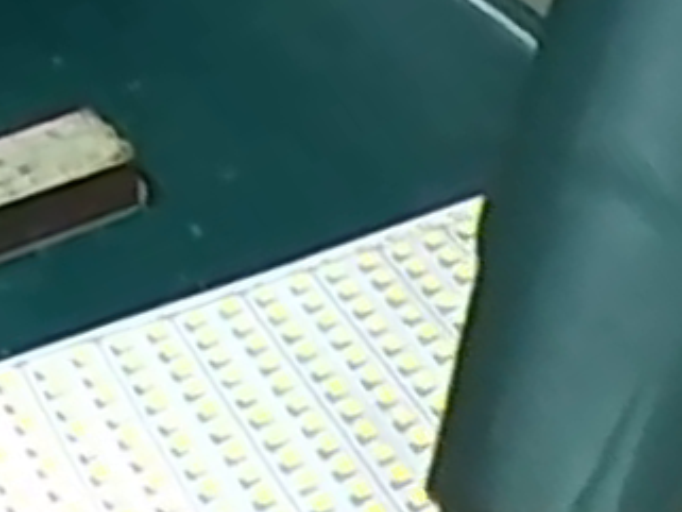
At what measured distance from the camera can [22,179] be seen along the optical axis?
367mm

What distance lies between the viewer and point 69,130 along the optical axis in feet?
1.252

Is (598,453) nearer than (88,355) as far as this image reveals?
Yes

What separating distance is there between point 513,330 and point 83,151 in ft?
0.697

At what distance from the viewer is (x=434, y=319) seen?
34.6 cm

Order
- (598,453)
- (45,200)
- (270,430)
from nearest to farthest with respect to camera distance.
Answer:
(598,453)
(270,430)
(45,200)

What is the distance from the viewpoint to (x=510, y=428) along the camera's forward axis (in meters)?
0.180

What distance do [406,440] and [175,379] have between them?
51 mm

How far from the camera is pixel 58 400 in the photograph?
0.321 m

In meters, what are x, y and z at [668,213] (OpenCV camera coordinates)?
(0.037, -0.005, 0.180)

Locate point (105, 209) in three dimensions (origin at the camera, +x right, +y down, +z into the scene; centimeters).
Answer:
(-6.0, -1.2, 38.0)

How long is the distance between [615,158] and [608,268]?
1.3 centimetres

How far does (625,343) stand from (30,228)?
0.723ft

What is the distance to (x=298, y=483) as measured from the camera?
308mm

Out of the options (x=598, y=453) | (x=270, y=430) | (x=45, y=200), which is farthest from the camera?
(x=45, y=200)

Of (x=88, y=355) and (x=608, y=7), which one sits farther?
(x=88, y=355)

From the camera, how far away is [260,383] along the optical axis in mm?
328

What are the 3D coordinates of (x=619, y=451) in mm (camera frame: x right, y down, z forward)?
(31, 22, 177)

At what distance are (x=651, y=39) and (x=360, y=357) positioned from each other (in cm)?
16.1

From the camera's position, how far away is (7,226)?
365mm

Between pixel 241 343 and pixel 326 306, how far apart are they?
0.89 inches

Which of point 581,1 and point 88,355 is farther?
point 88,355

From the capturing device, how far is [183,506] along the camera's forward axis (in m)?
0.302
